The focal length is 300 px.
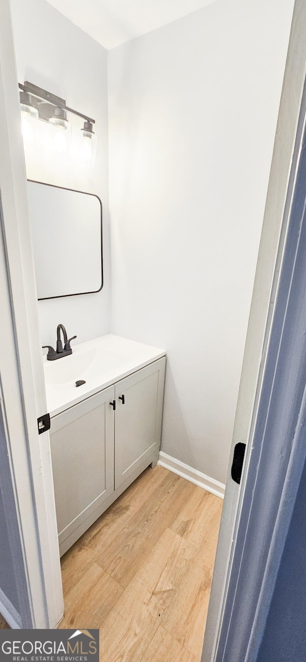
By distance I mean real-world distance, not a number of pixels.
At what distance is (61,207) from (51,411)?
104 cm

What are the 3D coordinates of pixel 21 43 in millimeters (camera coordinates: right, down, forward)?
(-554, -1215, 1248)

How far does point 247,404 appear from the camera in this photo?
0.51 m

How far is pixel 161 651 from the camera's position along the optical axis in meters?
1.10

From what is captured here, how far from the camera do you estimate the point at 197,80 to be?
4.51ft

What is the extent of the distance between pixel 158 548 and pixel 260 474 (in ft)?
4.48

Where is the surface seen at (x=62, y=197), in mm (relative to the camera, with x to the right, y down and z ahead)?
(-471, -695, 1539)

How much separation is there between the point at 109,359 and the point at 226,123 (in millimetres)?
1328

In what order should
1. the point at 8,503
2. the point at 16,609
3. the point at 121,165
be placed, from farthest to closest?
the point at 121,165, the point at 16,609, the point at 8,503

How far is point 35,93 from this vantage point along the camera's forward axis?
4.29 feet

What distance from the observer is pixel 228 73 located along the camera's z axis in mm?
1289

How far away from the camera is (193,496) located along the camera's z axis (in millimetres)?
1782

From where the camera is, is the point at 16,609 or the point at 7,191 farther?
the point at 16,609

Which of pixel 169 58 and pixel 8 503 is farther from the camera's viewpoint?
pixel 169 58

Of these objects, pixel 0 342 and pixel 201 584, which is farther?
pixel 201 584

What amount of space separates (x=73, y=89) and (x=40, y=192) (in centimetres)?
57

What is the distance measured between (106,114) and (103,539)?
2.30 meters

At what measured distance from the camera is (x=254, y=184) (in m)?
1.32

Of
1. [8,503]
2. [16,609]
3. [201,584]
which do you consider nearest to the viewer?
[8,503]

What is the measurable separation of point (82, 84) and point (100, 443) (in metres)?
1.83

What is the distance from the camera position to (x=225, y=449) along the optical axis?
171 centimetres

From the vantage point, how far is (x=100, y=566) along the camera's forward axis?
1.38 m

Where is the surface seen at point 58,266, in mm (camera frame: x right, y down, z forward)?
(-515, -351, 1612)
